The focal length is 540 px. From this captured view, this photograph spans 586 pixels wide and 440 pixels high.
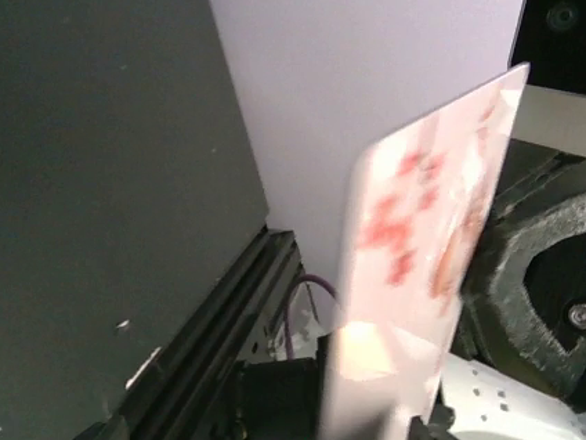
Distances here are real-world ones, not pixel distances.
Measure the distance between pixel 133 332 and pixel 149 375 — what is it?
3.0 centimetres

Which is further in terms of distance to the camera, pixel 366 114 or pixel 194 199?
pixel 366 114

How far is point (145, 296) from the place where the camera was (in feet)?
1.069

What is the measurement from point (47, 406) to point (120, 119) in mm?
185

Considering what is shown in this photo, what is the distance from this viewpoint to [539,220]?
109mm

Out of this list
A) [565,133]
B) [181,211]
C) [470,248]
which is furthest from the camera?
[181,211]

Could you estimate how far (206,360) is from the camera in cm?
38.9

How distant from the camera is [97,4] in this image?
34.5cm

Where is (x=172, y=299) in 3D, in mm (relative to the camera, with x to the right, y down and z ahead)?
(-81, 53, 356)

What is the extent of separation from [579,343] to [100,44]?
30.9 cm

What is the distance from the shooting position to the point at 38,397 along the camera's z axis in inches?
8.79

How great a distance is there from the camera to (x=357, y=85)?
624 mm

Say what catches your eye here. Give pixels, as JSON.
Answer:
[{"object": "pinkish-white card", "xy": [415, 274]}]

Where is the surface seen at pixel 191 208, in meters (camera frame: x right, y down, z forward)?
(-0.078, -0.009, 0.415)

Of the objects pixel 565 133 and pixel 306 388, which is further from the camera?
pixel 306 388

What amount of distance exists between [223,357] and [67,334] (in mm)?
172

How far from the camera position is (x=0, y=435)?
0.200 meters

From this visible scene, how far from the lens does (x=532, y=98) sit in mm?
180
